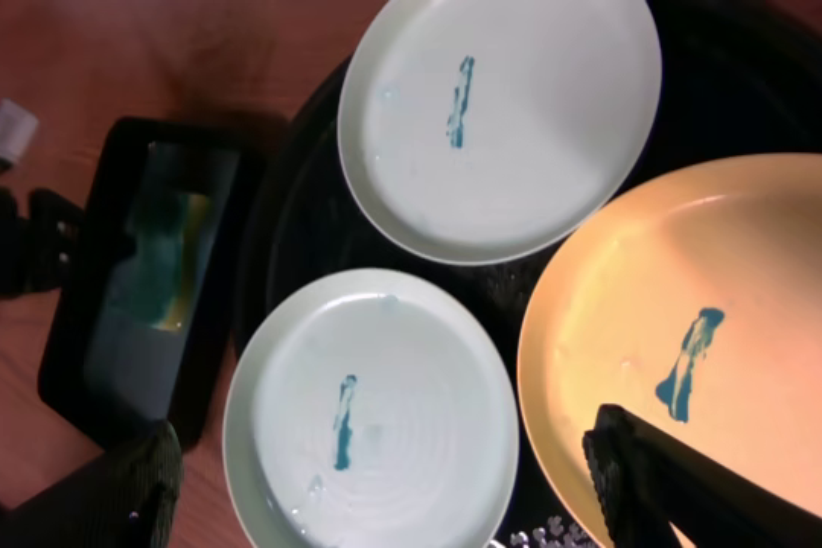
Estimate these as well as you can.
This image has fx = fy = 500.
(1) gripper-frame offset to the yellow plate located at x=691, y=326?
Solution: 14.6 centimeters right, 4.5 centimeters down, 12.3 centimeters forward.
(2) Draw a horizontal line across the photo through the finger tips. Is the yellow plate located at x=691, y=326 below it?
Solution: No.
